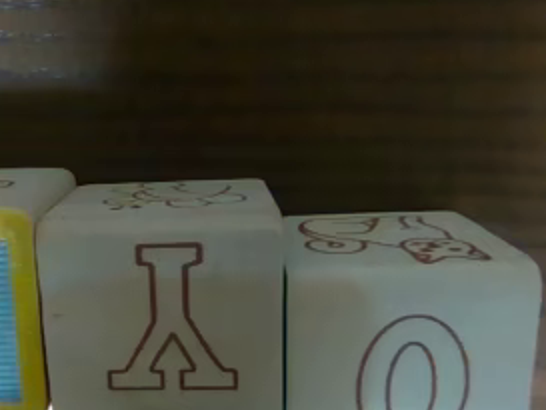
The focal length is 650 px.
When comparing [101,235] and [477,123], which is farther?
[477,123]

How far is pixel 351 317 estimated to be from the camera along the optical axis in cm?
8.0

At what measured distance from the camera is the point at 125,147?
0.337 ft

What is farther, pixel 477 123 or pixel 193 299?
pixel 477 123

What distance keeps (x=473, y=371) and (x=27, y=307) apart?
0.055 m

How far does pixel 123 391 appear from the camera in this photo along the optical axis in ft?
0.261

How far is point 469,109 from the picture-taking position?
108 mm

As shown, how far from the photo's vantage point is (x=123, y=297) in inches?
3.03

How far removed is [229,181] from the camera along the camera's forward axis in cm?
10.2

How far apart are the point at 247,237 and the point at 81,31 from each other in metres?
0.046

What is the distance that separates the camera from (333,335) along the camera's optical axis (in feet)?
0.264

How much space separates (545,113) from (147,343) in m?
0.071

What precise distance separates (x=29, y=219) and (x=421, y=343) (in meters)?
0.050

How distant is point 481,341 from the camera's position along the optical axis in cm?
8.2

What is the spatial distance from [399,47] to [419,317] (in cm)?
4.4

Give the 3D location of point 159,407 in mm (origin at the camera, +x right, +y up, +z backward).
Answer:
(-14, -26, -80)

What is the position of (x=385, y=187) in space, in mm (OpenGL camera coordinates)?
(17, 3, -109)

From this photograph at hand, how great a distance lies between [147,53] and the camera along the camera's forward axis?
0.329 ft

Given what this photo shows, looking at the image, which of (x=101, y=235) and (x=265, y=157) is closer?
(x=101, y=235)

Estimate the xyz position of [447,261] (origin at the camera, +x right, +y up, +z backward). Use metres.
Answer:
(0.020, -0.007, -0.083)
